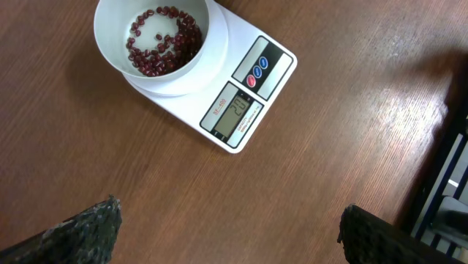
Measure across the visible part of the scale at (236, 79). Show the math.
Actual span ~ 15.1 cm
Edge pixels: (179, 118), (244, 20)
Apparent span = sqrt((244 - 179)**2 + (118 - 20)**2) = 118 px
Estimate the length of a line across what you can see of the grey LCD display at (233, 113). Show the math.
Actual span ~ 5.2 cm
Edge pixels: (220, 133), (243, 99)
Apparent span = sqrt((243 - 220)**2 + (133 - 99)**2) = 41 px
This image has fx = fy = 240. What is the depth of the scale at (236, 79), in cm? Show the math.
Depth = focal length * actual span / apparent span = 240 * 15.1 / 118 = 30.7 cm
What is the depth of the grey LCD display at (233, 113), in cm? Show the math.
Depth = focal length * actual span / apparent span = 240 * 5.2 / 41 = 30.4 cm
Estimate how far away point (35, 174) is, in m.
0.310
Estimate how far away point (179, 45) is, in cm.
27.9
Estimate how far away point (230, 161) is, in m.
0.312
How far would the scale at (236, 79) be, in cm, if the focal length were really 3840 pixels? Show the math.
Depth = focal length * actual span / apparent span = 3840 * 15.1 / 118 = 491.4 cm
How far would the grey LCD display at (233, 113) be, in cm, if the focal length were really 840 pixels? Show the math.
Depth = focal length * actual span / apparent span = 840 * 5.2 / 41 = 106.5 cm
